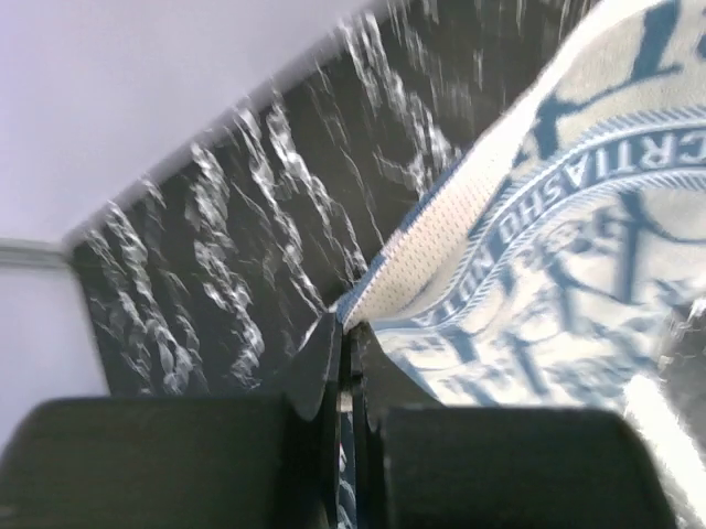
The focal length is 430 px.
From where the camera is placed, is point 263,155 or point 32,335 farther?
point 32,335

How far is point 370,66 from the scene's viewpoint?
1.504 ft

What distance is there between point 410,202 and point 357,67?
0.537 ft

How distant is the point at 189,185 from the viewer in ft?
1.78

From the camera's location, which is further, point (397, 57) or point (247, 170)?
point (247, 170)

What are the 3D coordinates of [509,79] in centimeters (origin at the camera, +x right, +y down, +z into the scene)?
(14.6, -17.8, 40.3)

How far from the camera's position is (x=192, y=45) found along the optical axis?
1.395 ft

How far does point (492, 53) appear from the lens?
16.17 inches

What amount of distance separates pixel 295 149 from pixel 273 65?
0.10 metres

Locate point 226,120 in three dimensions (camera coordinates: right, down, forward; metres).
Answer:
(-0.158, -0.182, 0.528)

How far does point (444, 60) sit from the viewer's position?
0.43 meters

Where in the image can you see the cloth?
(552, 244)

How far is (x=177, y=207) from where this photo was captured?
547 millimetres

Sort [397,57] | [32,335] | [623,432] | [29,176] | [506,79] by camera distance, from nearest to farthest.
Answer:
[623,432] < [506,79] < [397,57] < [29,176] < [32,335]

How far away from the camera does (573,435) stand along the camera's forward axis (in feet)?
0.11

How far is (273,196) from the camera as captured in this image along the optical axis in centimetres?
49.3

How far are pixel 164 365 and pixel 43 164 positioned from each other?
27.1 centimetres

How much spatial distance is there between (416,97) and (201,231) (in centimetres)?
29.8
